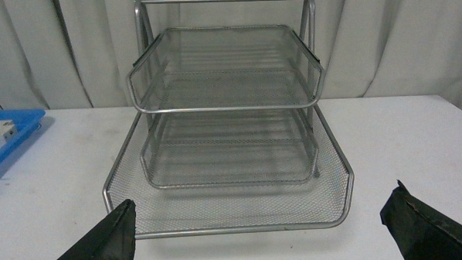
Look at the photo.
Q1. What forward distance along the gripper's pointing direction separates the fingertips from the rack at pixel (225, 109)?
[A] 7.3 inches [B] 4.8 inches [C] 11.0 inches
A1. C

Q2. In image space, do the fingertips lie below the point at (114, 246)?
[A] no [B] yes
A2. A

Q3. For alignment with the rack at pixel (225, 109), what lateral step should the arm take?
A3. left by 0.3 inches

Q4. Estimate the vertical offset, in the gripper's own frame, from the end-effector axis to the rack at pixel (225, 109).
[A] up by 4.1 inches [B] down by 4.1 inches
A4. B

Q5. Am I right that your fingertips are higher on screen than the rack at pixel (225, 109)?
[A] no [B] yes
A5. A

